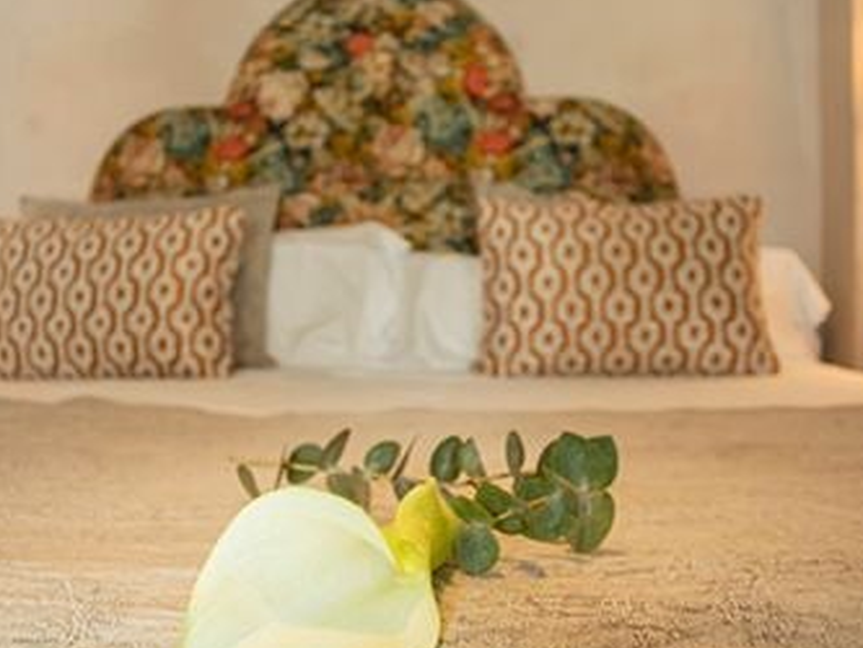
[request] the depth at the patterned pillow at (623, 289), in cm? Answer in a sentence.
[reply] From where the picture was taken, the patterned pillow at (623, 289) is about 193.8 cm away.
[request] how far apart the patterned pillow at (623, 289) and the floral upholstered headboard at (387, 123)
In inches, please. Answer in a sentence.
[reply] distance from the patterned pillow at (623, 289) to the floral upholstered headboard at (387, 123) is roughly 27.9 in
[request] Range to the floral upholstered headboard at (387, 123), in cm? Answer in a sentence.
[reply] The camera is separated from the floral upholstered headboard at (387, 123) by 244.8 cm.
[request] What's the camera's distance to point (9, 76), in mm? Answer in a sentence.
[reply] From the viewpoint of this photo, point (9, 76) is 2594 mm away.
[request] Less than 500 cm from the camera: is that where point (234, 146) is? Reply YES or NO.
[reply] YES
